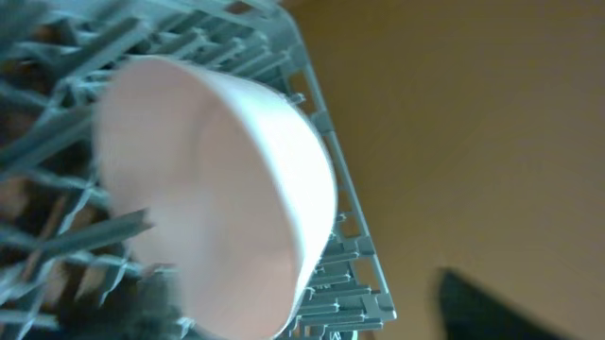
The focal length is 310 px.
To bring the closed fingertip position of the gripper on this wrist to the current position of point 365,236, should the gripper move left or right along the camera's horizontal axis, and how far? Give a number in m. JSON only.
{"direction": "right", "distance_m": 0.096}

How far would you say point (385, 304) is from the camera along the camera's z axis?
0.458 m

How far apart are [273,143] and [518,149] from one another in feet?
1.836

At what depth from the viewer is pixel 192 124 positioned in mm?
110

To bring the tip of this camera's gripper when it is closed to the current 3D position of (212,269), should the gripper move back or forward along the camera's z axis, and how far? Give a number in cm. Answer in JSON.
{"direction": "forward", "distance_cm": 3.6}

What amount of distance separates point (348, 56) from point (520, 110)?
1.053 feet

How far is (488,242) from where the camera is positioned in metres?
0.543

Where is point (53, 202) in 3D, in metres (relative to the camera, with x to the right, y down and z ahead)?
(-0.147, 0.020, 0.182)

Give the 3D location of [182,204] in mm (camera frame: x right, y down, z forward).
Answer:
(-50, 15, 132)

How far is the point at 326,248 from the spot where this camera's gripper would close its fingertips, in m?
0.371

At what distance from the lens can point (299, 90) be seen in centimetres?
44.9

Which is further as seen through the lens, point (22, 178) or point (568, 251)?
point (568, 251)

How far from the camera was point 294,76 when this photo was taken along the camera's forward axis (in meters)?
0.445

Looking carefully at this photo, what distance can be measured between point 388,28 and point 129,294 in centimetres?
63.1

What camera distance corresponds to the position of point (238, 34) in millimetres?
370

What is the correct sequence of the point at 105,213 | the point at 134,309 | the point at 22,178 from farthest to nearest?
the point at 105,213 → the point at 22,178 → the point at 134,309

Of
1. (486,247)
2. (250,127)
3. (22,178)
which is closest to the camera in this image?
(250,127)

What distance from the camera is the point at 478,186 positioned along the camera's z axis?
542mm

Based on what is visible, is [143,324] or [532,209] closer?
[143,324]

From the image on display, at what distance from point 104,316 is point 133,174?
8.7 centimetres

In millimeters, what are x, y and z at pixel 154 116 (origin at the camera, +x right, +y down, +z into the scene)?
(-56, -20, 117)

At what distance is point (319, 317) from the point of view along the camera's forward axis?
1.294 ft

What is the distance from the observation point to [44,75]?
190 millimetres

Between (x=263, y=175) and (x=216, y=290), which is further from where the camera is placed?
(x=216, y=290)

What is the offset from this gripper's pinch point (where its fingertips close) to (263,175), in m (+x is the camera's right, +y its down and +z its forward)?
(-0.012, -0.033, 0.005)

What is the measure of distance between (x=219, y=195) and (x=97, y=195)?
13.4 cm

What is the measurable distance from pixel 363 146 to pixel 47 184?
52.4cm
